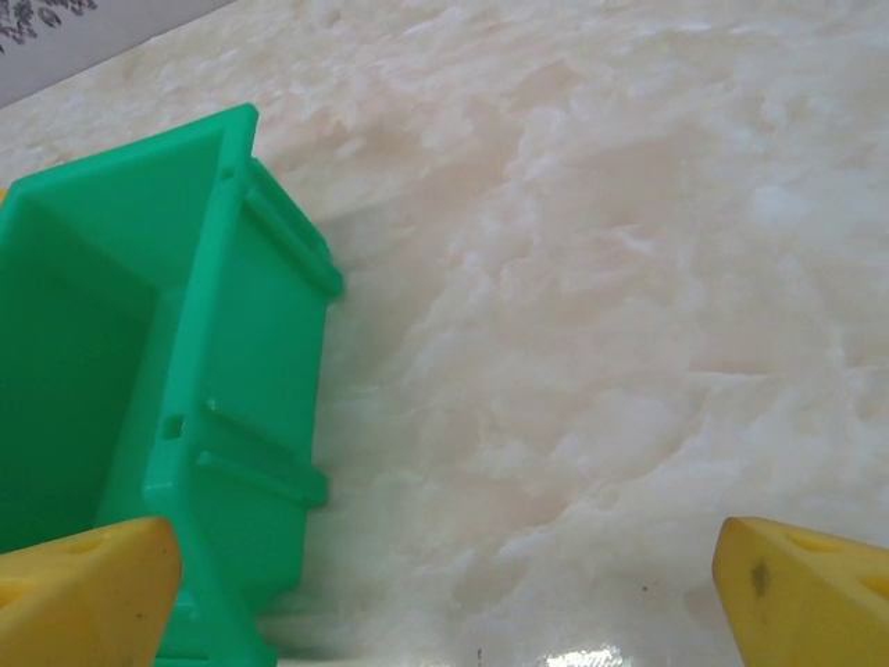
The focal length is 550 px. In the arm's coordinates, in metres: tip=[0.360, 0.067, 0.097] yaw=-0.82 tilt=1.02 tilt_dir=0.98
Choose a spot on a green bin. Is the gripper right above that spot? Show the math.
Green bin: at (140, 403)
Where the gripper would land: (547, 592)
Error right in the picture ~ -0.178 m
Error up in the picture ~ 0.084 m
Picture right, in the arm's axes = (cos(yaw), sin(yaw)) = (cos(-0.82), sin(-0.82)) = (0.682, -0.731)
Picture up, in the arm's axes = (-sin(yaw), cos(yaw)) = (0.731, 0.682)
Move = error right * picture right + error up * picture up = -0.178 * (0.682, -0.731) + 0.084 * (0.731, 0.682) = (-0.060, 0.187) m
Goal = tip + move = (0.360, 0.067) + (-0.060, 0.187) = (0.300, 0.254) m
Distance to move = sqrt((-0.060)**2 + 0.187**2) = 0.196 m
Lined up (within 0.02 m)? 0.196 >= 0.02, so no
